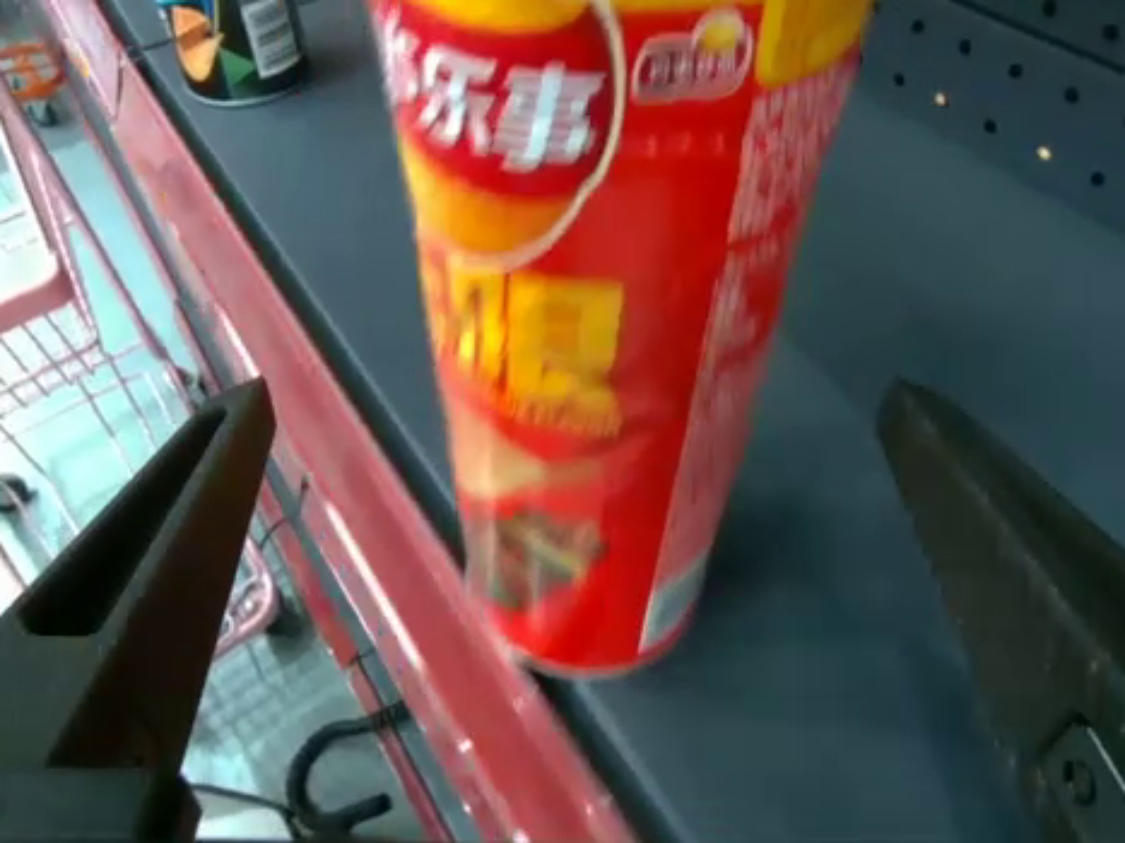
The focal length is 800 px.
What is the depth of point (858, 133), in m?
0.356
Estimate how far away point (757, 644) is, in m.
0.213
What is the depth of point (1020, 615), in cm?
8.9
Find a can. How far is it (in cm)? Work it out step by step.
Location: (232, 71)
Opposite edges: (177, 52), (304, 52)
Span in pixels = 304 − 177 = 127 px
True span ≈ 6.0 cm
Depth = focal length × true span ÷ span in pixels = 800 × 6.0 ÷ 127 = 37.8 cm
